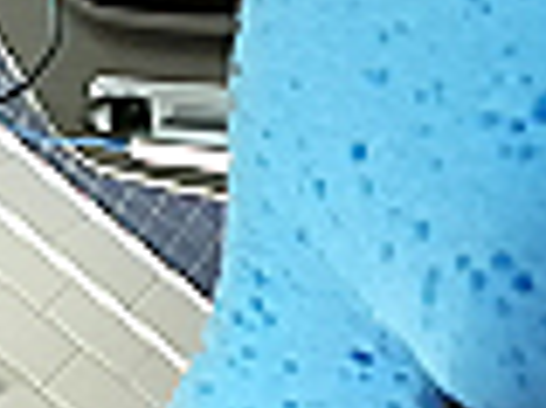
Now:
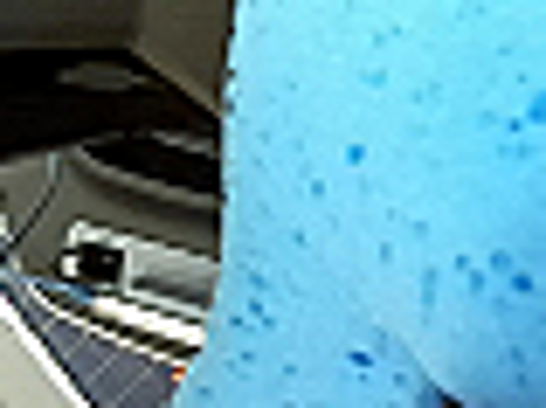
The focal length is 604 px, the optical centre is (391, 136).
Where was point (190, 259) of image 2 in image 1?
[215, 92]
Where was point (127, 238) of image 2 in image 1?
[151, 85]
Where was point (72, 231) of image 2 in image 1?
[94, 86]
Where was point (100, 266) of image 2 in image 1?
[129, 116]
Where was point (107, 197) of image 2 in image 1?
[120, 41]
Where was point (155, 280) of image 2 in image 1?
[183, 118]
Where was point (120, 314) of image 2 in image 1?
[156, 157]
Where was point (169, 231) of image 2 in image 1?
[188, 64]
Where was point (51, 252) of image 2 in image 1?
[78, 107]
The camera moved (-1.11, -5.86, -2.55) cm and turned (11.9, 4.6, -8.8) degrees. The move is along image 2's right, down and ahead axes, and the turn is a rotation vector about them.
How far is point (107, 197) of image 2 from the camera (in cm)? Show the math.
Same point in image 1: (120, 41)
Lens distortion: small
Without the rotation = (120, 41) rotated by (-11.9, -4.6, 8.8) degrees = (74, 121)
Shift in y = 121 - 197 = -76 px
Pixels from centre = 121 - 136 = -15 px
Depth = (focal length * move down - pixels from centre * move ahead) / shift = (604 * (-5.86) - (-15) * (-2.55)) / (-76) = (-3539.44 - 38.25) / (-76) = -3577.69 / (-76) = 47.1 cm
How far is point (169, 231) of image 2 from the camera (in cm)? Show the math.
Same point in image 1: (188, 64)
Lens distortion: small
Without the rotation = (188, 64) rotated by (-11.9, -4.6, 8.8) degrees = (139, 155)
Shift in y = 155 - 231 = -76 px
Pixels from centre = 155 - 136 = 19 px
Depth = (focal length * move down - pixels from centre * move ahead) / shift = (604 * (-5.86) - 19 * (-2.55)) / (-76) = (-3539.44 - (-48.45)) / (-76) = -3490.99 / (-76) = 45.9 cm
